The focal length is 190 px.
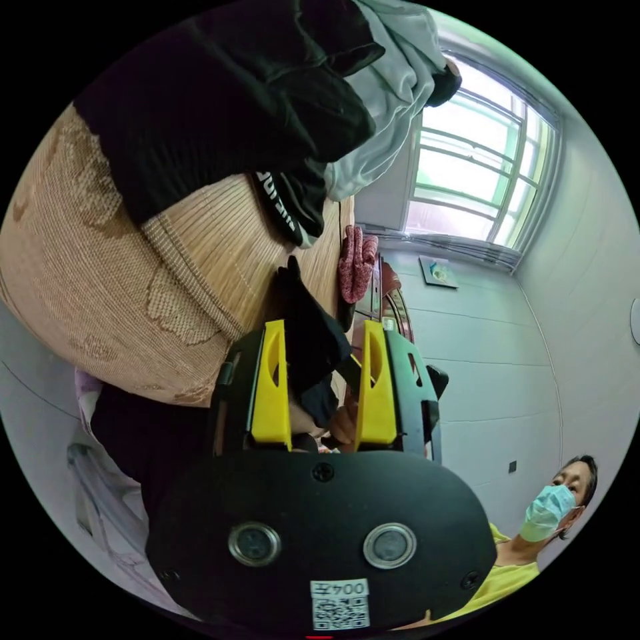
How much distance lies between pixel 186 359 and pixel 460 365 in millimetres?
2093

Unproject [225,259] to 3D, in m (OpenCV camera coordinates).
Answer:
(-0.080, -0.054, 0.138)

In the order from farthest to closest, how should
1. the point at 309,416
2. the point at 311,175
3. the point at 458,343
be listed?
1. the point at 458,343
2. the point at 309,416
3. the point at 311,175

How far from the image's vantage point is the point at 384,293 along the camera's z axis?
2018 mm

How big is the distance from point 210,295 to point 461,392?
2007 mm

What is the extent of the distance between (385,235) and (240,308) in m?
2.70

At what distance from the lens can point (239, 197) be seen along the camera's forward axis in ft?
0.46

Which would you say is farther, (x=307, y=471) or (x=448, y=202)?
(x=448, y=202)

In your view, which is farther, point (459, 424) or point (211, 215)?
point (459, 424)

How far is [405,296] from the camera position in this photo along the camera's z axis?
82.44 inches

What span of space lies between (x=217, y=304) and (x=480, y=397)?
2.13m

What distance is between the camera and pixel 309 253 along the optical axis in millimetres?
394

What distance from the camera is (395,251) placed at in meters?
2.56

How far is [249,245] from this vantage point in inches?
6.66

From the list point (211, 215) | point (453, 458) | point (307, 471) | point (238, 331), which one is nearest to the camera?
point (307, 471)

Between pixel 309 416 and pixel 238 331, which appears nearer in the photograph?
pixel 238 331

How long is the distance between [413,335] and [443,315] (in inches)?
21.23

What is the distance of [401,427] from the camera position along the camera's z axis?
63 millimetres

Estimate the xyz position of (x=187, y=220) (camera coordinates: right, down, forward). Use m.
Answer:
(-0.085, -0.067, 0.090)

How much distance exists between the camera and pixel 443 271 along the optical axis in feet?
7.32

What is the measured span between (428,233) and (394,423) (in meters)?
2.95

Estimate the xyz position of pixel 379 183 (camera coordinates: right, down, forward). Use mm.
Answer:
(688, -1714, 1843)

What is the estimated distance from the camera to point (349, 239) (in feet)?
3.12
